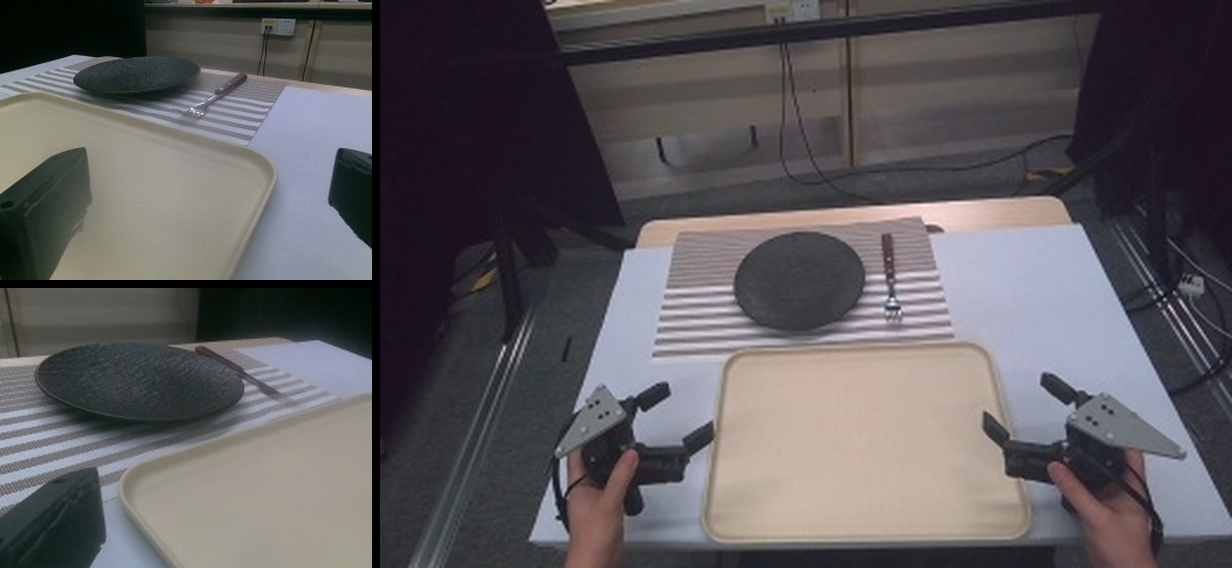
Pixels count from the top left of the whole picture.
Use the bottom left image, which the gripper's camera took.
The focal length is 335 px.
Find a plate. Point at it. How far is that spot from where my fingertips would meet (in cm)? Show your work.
Where the fingertips would meet: at (254, 481), depth ≈ 11.4 cm
Plate: at (139, 380), depth ≈ 37.3 cm
Ahead = object depth - fingertip depth = 37.3 - 11.4 = 25.9 cm
Right of the fingertips ≈ -10.7 cm
Down from the fingertips ≈ -9.5 cm
Distance = √(ahead² + right² + down²) = √(25.9² + (-10.7)² + (-9.5)²) = 29.6 cm
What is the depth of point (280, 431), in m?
0.331
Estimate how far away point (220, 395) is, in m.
0.357
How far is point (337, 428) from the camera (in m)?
0.358
